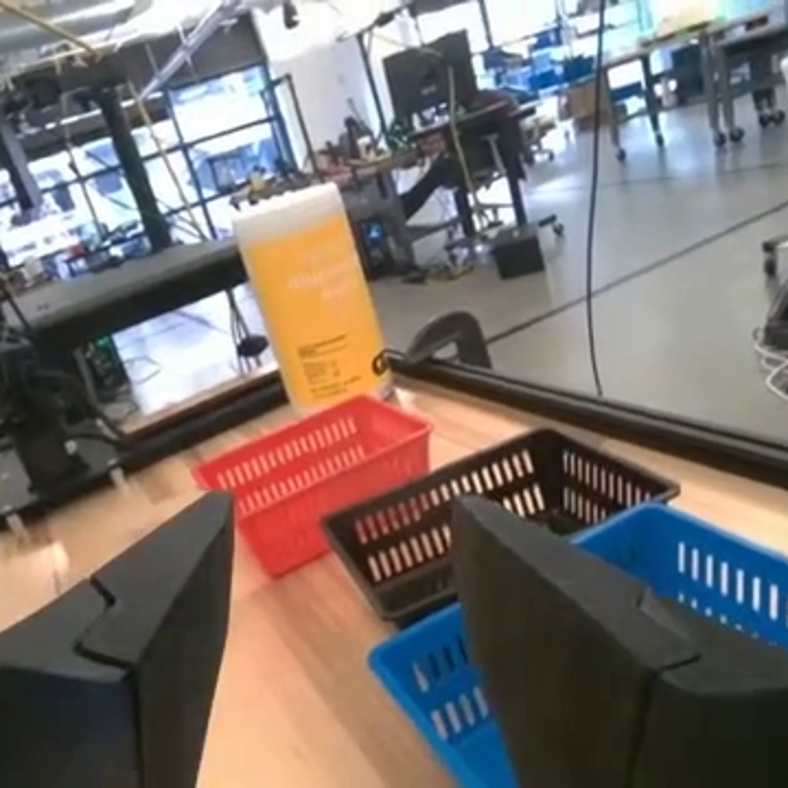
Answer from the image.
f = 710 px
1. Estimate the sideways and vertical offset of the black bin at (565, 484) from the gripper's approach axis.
Right 15.2 cm, down 13.9 cm
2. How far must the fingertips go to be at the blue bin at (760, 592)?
24.2 cm
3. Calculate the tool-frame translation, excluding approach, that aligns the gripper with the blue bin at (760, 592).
Right 17.1 cm, down 10.9 cm
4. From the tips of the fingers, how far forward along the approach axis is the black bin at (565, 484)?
28.1 cm
